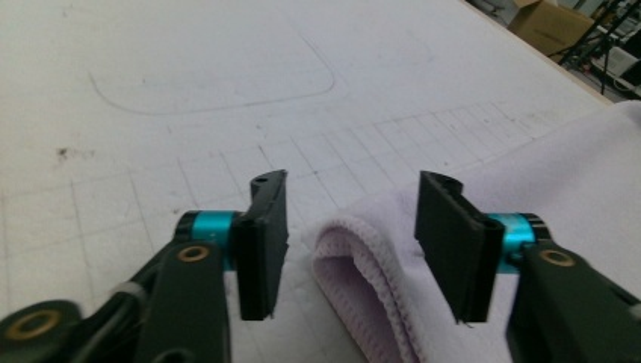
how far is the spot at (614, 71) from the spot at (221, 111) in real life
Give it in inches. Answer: 133.5 inches.
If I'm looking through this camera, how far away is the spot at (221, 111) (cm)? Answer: 17.5 centimetres.
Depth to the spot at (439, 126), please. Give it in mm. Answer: 231 millimetres.
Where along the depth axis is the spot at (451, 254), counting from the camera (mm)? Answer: 85 millimetres.
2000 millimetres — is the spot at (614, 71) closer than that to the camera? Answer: Nope.
